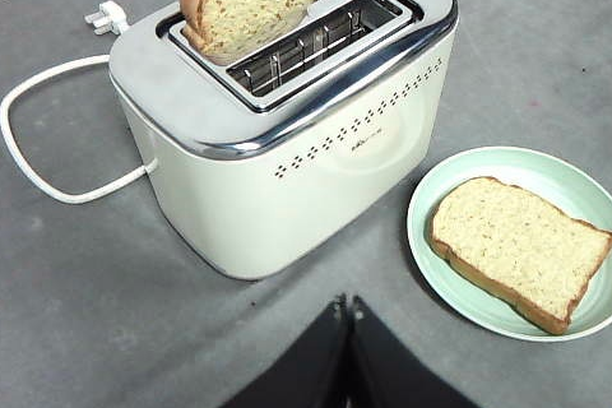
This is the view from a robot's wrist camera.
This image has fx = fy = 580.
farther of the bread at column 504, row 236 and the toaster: bread
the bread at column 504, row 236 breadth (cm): 14
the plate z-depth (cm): 57
